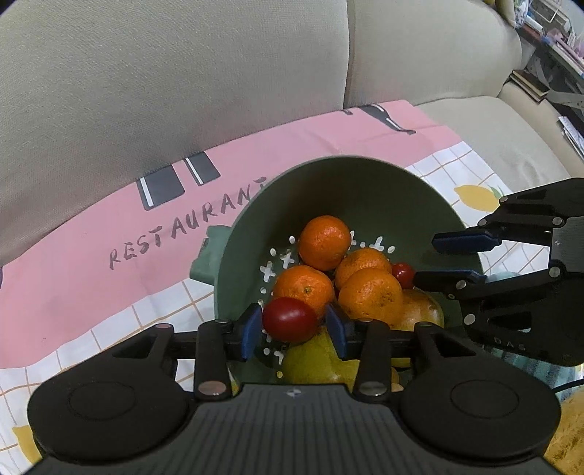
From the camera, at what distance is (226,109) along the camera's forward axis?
265 mm

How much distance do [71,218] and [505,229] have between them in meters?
0.398

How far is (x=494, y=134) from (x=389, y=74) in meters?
0.268

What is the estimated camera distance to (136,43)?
16.5 cm

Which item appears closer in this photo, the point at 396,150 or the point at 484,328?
the point at 484,328

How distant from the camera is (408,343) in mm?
90

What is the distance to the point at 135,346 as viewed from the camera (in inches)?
3.07

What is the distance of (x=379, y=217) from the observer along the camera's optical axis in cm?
22.8

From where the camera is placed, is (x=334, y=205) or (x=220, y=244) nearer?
(x=220, y=244)

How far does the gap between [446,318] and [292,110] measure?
0.286 metres

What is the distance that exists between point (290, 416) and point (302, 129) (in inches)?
12.25

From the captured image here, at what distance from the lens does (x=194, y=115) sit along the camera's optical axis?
9.80 inches

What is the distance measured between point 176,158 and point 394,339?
10.83 inches

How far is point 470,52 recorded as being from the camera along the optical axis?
0.410m

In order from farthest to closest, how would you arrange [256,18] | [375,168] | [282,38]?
[282,38] → [256,18] → [375,168]

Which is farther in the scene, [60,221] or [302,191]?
[60,221]

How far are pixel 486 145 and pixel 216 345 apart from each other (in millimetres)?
515

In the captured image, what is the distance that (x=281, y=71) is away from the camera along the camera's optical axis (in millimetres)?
268

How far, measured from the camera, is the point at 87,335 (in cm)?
16.9

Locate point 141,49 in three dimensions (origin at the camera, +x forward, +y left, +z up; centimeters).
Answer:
(17.1, 13.9, 17.7)

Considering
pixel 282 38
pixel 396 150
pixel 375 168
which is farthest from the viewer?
pixel 396 150

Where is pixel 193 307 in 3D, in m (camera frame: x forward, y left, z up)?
(0.197, 0.078, -0.048)

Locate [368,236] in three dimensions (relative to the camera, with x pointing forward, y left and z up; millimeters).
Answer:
(245, -69, 7)
